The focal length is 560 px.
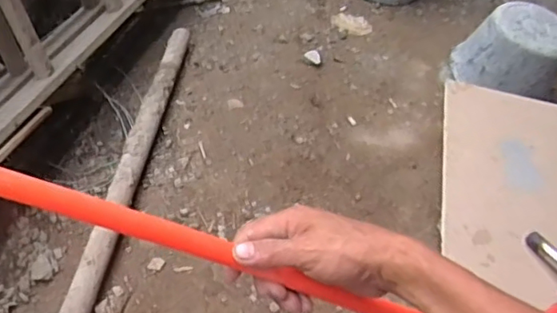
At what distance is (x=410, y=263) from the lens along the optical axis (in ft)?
1.50

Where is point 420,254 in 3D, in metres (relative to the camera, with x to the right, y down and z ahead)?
(0.107, 0.074, 0.459)

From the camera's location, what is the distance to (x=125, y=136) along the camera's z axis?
1.18 metres

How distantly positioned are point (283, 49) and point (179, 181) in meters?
0.51

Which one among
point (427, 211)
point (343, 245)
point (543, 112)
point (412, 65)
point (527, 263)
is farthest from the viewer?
point (412, 65)

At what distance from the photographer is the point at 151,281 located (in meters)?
0.99

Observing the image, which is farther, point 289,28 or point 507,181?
point 289,28

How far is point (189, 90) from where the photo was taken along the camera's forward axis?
4.303 ft

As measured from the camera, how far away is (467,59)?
1.41 metres

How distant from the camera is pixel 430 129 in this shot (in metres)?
1.31

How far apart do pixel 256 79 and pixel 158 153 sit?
1.072 feet

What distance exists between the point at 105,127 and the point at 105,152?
76 mm

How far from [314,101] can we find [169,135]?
358mm

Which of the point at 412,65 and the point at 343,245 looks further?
the point at 412,65

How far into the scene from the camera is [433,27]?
1592 mm

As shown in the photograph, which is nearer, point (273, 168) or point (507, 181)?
point (507, 181)

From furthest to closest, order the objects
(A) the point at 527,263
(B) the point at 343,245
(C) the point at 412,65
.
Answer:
(C) the point at 412,65, (A) the point at 527,263, (B) the point at 343,245

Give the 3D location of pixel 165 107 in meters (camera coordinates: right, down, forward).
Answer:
(-0.253, -0.109, 1.226)

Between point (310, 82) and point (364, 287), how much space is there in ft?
3.08

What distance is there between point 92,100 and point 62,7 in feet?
1.37

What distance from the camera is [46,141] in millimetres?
1154

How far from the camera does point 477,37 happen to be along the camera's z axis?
137.2 cm

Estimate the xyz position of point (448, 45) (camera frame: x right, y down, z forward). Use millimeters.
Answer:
(442, -294, 1523)
